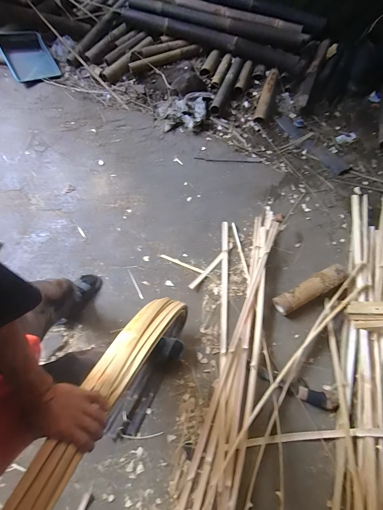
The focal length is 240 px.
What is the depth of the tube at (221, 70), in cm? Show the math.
Edge pixels: (230, 54), (214, 85)
Physical size ≈ 22.6 cm
Size in pixels = √((230 - 214)² + (85 - 54)²) = 35 px
Depth = focal length · physical size / size in pixels = 240 · 22.6 / 35 = 155.0 cm
